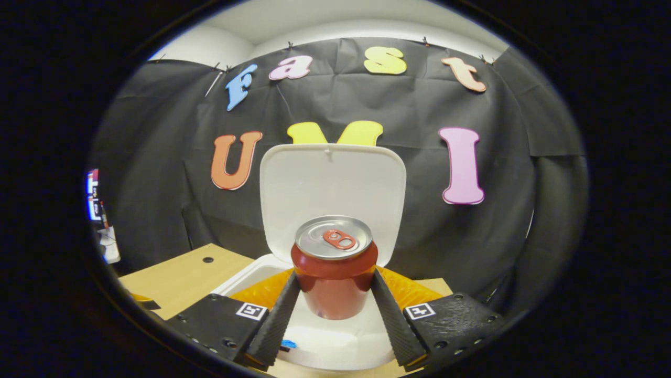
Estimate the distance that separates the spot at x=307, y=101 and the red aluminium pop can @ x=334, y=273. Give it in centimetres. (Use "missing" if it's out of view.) 67.7 cm
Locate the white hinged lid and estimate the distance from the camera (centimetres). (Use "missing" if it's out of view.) x=333, y=183, 20.6 cm
